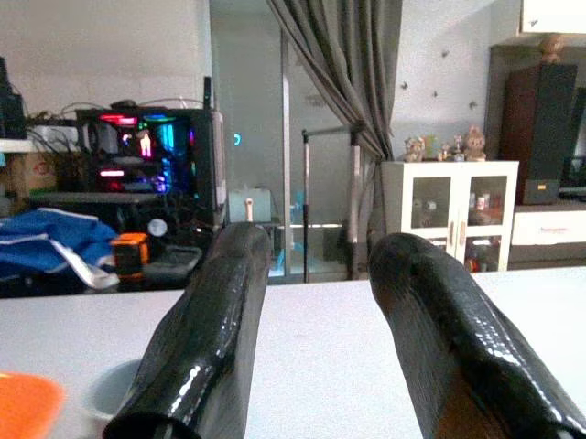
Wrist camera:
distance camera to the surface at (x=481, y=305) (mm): 64
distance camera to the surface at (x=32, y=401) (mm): 315
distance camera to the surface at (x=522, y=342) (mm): 60
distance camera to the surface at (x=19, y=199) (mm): 1032
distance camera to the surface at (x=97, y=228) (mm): 842
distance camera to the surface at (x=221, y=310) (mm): 61
